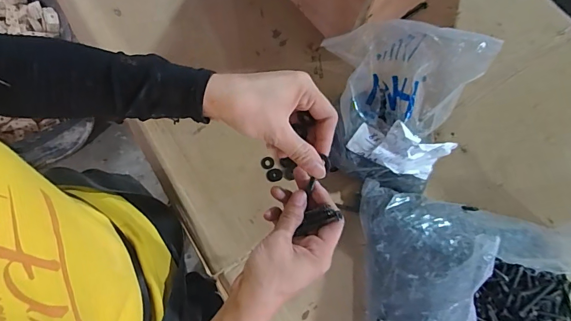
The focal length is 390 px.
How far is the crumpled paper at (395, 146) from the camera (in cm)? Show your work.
Edge pixels: (346, 147), (457, 144)
Actual span ≈ 14.4 cm
Apparent span = √((457 - 346)² + (147 - 144)²) = 111 px
Distance from the camera = focal length · actual span / apparent span = 390 · 14.4 / 111 = 50.6 cm
